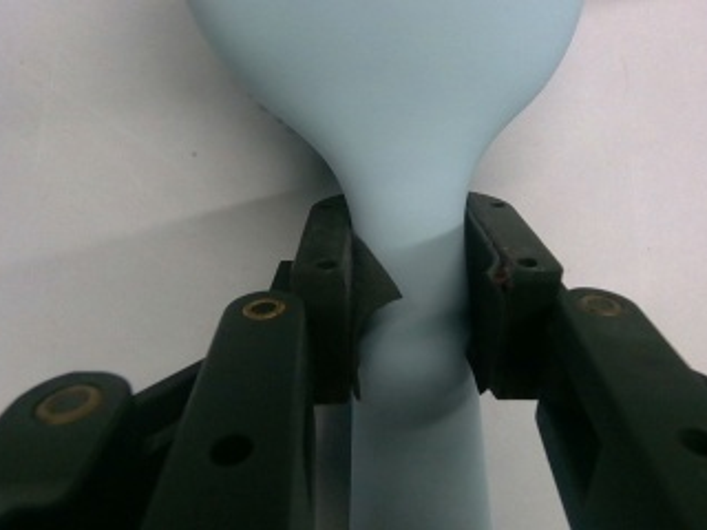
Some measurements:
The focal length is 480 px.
What's the camera depth reading for the spot at (462,354) in inches? 3.2 inches
Estimate the distance that separates the spot at (425,36) and the spot at (597,281). (Unit: inches) 3.3 inches
What's the depth of the spot at (67,266) in this frame in inches? 3.9 inches
Depth of the spot at (425,36) from the viewer in inches? 2.6 inches
